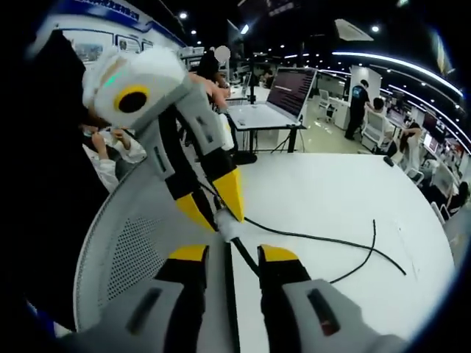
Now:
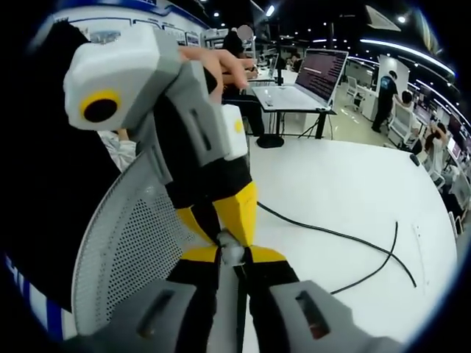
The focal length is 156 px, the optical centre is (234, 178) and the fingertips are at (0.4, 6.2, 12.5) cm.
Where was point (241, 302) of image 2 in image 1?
[231, 302]
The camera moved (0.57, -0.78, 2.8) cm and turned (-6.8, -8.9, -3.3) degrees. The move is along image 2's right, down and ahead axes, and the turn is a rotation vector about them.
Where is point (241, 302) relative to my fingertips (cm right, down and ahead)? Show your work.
Match in image 1: (231, 302)
Lens distortion: too large to triangulate
Depth ≈ 21.6 cm
Right of the camera ≈ 1.3 cm
Down from the camera ≈ 22.7 cm
Offset = (right, down, depth) − fingertips = (1.3, 22.7, 21.6) − (0.4, 6.2, 12.5) = (0.9, 16.5, 9.1) cm
Is that point where the fingertips would close? no
